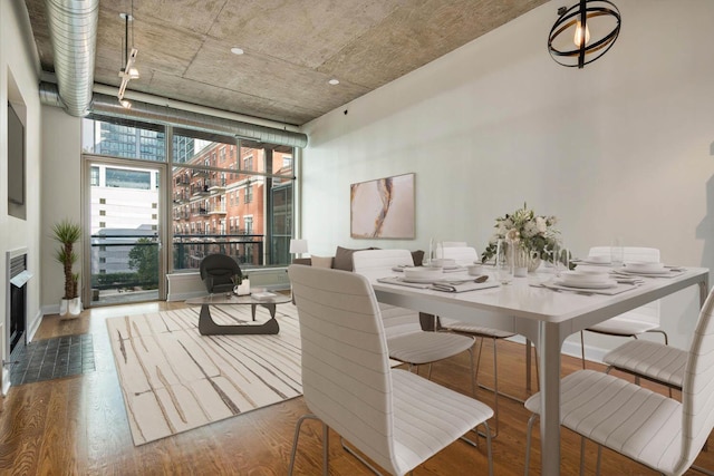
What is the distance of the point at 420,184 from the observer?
4727 mm

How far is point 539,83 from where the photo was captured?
3.46 m

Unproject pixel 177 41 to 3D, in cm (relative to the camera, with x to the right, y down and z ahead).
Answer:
(-197, -216, 409)

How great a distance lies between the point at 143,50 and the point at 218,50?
0.85 metres

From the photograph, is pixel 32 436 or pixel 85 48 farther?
pixel 85 48

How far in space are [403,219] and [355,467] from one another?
142 inches

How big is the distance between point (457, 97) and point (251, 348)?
11.3 ft

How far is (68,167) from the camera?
504 centimetres

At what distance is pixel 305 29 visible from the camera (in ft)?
12.7

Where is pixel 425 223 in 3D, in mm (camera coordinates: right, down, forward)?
(860, -182, 4664)

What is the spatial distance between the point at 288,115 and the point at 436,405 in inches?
251

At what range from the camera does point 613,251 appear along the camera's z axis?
2014mm

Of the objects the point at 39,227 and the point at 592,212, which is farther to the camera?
the point at 39,227

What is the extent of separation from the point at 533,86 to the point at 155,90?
5123mm

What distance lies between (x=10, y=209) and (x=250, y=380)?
269 cm

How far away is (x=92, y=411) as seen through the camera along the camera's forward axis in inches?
85.4

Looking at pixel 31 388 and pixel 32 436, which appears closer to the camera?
pixel 32 436

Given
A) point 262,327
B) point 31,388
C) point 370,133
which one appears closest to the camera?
point 31,388

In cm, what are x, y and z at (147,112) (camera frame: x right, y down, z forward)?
(-301, -182, 536)

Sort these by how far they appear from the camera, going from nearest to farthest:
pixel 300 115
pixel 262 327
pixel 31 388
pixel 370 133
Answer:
pixel 31 388 < pixel 262 327 < pixel 370 133 < pixel 300 115

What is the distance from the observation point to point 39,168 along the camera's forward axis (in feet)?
15.2

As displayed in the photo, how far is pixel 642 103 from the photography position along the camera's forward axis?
2.86 meters

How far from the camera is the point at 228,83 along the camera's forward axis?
17.2 ft
